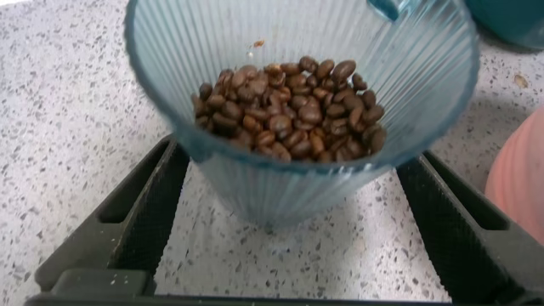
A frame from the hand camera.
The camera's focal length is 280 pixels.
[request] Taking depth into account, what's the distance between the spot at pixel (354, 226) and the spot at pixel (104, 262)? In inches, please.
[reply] 4.9 in.
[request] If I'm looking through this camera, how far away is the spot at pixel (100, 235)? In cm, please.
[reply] 7.0 cm.
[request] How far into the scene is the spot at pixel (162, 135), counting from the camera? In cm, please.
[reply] 16.8 cm.
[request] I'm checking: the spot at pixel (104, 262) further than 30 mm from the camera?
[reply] Yes.
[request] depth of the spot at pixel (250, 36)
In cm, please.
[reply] 13.0 cm.
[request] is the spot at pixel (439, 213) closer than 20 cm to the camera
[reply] Yes.
